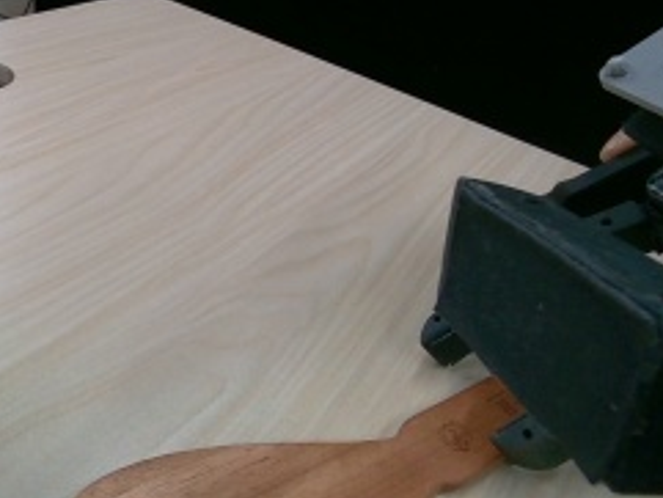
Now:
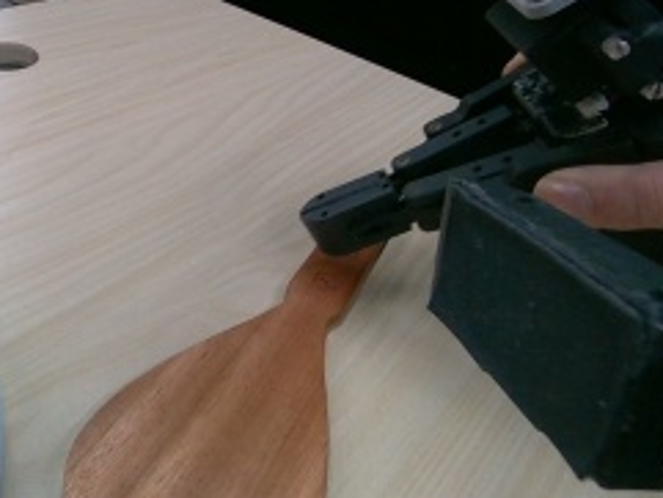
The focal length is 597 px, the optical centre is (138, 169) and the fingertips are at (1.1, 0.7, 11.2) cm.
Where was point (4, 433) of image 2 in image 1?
out of view
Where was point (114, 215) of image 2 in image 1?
[91, 243]
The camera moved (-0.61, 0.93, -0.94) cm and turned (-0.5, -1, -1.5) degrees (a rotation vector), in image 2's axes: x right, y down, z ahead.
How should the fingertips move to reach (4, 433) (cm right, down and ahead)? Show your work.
Same point in image 1: out of view, so can't triangulate
Estimated depth ≈ 19.4 cm
Right of the camera = (x - centre x) · depth / focal length = (4 - 138) · 19.4 / 597 = -4.4 cm
Down from the camera = (y - centre y) · depth / focal length = (433 - 169) · 19.4 / 597 = 8.6 cm
Offset = (right, down, depth) - fingertips = (-4.4, 8.6, 19.4) - (1.1, 0.7, 11.2) = (-5.5, 7.9, 8.2) cm
If I closed now, would that point be between the fingertips? no
